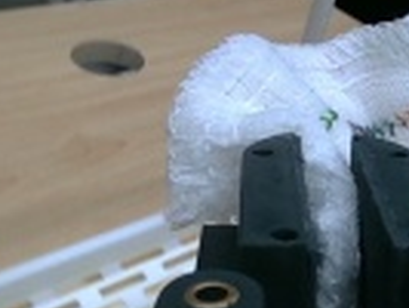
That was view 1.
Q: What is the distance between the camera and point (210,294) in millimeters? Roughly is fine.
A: 70 mm
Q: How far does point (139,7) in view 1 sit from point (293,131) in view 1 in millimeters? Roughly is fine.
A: 459 mm
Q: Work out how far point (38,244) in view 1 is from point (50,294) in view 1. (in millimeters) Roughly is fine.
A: 46 mm
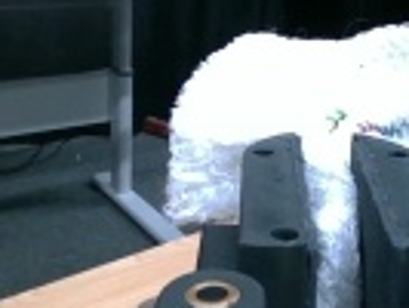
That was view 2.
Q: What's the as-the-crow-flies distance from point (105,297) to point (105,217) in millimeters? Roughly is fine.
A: 1372 mm
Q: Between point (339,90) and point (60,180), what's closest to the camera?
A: point (339,90)
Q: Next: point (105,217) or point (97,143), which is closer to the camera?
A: point (105,217)
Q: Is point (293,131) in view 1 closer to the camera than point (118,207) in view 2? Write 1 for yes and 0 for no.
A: 1
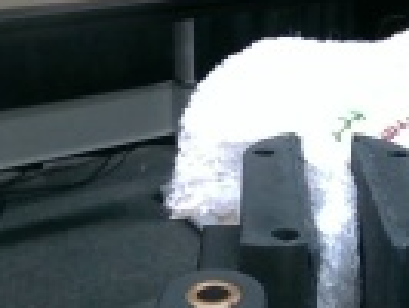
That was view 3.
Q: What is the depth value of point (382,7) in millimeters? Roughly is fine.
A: 1447 mm
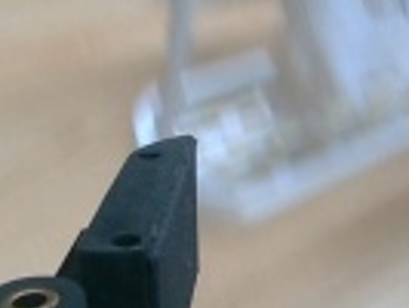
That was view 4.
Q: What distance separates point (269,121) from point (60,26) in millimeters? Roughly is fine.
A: 130 mm
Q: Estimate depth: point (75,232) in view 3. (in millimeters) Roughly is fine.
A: 1849 mm
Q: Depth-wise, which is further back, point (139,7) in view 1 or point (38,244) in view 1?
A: point (139,7) in view 1
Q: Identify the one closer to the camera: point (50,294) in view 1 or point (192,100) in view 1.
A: point (192,100) in view 1
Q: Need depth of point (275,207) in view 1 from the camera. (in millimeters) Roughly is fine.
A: 80 mm
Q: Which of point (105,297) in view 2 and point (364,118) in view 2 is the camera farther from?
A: point (105,297) in view 2
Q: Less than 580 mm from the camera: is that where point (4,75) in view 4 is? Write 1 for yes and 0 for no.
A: 1
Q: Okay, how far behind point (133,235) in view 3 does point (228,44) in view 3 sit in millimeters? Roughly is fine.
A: 491 mm
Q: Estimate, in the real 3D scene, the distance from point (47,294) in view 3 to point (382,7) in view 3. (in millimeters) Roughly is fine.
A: 1014 mm
